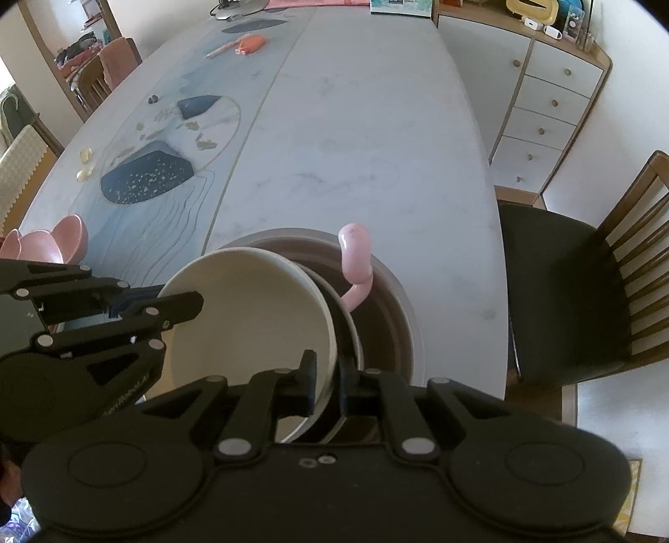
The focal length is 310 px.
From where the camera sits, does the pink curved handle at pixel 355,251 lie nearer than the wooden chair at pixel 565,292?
Yes.
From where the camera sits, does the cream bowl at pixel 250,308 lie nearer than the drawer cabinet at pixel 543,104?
Yes.
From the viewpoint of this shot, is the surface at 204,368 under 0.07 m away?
No.
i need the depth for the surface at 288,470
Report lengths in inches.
2.0 in.
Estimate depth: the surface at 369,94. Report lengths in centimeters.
39.1 cm.
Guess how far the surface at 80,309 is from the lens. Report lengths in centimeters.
12.6 cm.
